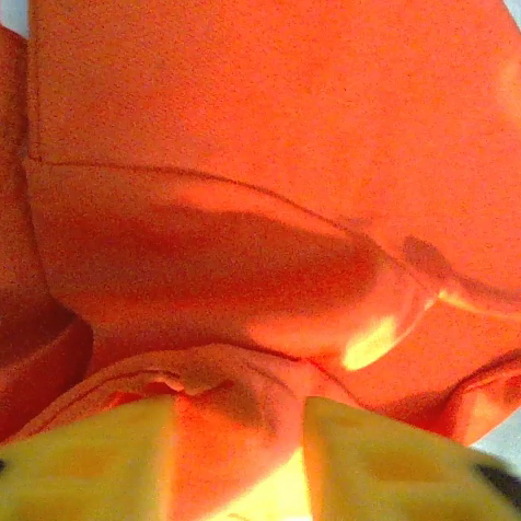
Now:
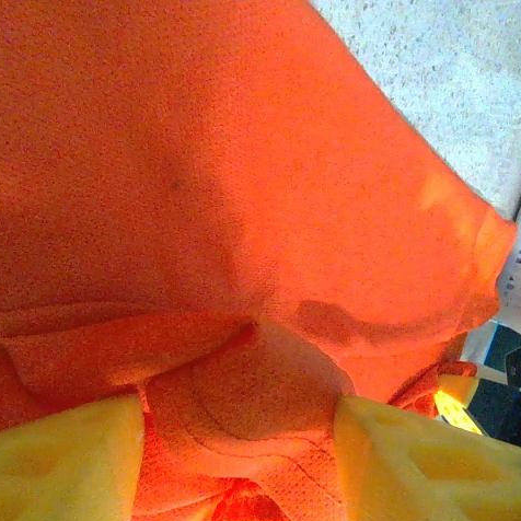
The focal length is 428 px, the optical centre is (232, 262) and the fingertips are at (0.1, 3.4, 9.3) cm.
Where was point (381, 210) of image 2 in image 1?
[490, 147]
